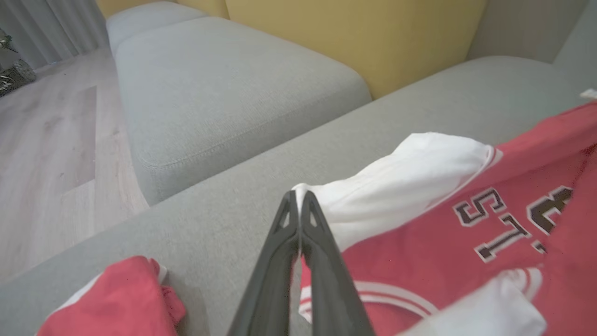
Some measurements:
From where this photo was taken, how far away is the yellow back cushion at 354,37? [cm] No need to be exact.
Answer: 59 centimetres.
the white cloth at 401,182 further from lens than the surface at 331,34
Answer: No.
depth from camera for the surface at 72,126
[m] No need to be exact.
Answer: 1.24 metres.
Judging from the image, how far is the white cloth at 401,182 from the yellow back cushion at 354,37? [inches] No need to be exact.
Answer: 23 inches.
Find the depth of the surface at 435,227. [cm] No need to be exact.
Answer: 20 centimetres.
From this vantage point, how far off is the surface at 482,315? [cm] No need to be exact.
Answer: 14 centimetres.
